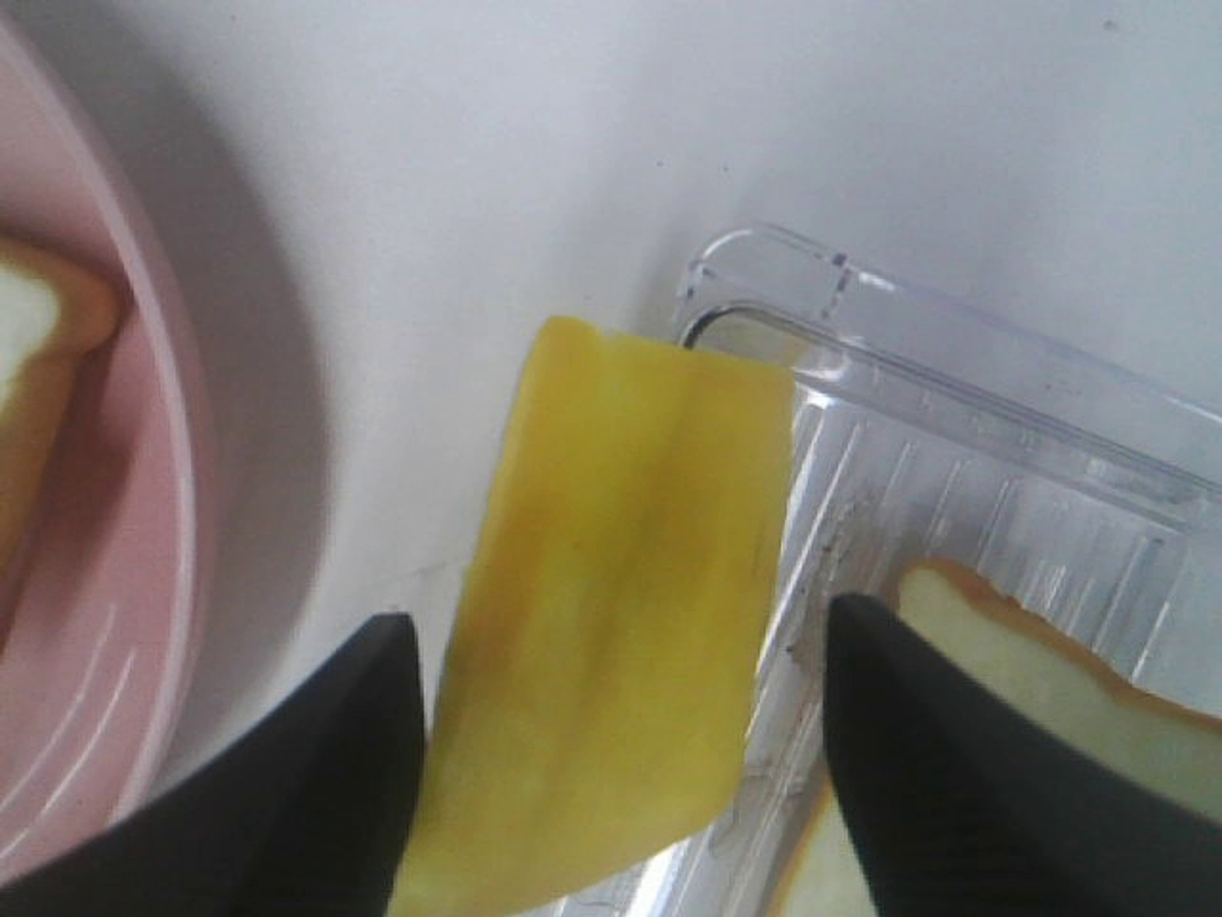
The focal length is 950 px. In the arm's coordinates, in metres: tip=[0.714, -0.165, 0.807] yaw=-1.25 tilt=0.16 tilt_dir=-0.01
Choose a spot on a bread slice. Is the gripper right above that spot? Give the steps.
Bread slice: at (58, 306)
Spot straight below the gripper: (606, 638)
Gap right in the image ≈ -0.081 m
Gap up in the image ≈ 0.042 m
Image right, in the arm's axes = (cos(yaw), sin(yaw)) = (cos(-1.25), sin(-1.25)) = (0.315, -0.949)
Image up, in the arm's axes = (-sin(yaw), cos(yaw)) = (0.949, 0.315)
Move = gap right · image right + gap up · image up = -0.081 · (0.315, -0.949) + 0.042 · (0.949, 0.315) = (0.014, 0.090) m
New position = tip + move = (0.714, -0.165) + (0.014, 0.090) = (0.728, -0.075) m
Length of the move = √(0.014² + 0.090²) = 0.091 m
Lined up (within 0.02 m)? 0.091 ≥ 0.02, so no
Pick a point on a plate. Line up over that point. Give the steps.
Plate: at (104, 591)
Spot straight below the gripper: (606, 638)
Gap right in the image ≈ -0.084 m
Gap up in the image ≈ -0.009 m, after correcting for the viewing angle (in raw pixels, the point is above the landing spot)
Image right, in the arm's axes = (cos(yaw), sin(yaw)) = (cos(-1.25), sin(-1.25)) = (0.315, -0.949)
Image up, in the arm's axes = (-sin(yaw), cos(yaw)) = (0.949, 0.315)
Move = gap right · image right + gap up · image up = -0.084 · (0.315, -0.949) + (-0.009) · (0.949, 0.315) = (-0.035, 0.077) m
New position = tip + move = (0.714, -0.165) + (-0.035, 0.077) = (0.679, -0.088) m
Length of the move = √((-0.035)² + 0.077²) = 0.085 m
Lined up to begin with (within 0.02 m)? 0.085 ≥ 0.02, so no
